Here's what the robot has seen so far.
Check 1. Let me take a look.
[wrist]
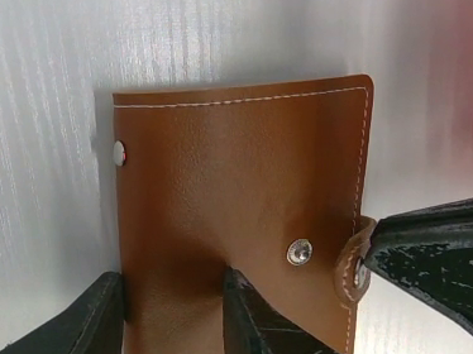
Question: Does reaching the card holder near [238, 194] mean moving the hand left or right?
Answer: In this image, the card holder near [238, 194] sits on the gripper's right.

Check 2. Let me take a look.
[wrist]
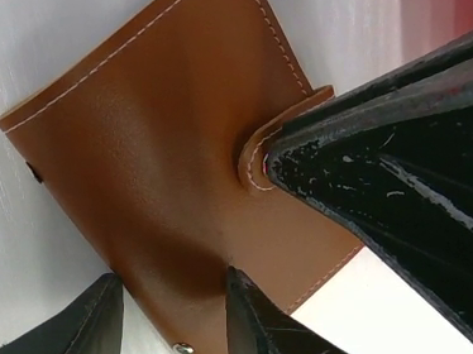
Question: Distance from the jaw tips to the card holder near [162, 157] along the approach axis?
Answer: The forward offset of the card holder near [162, 157] from the gripper's fingertips along the gripper's pointing direction is 1.7 cm.

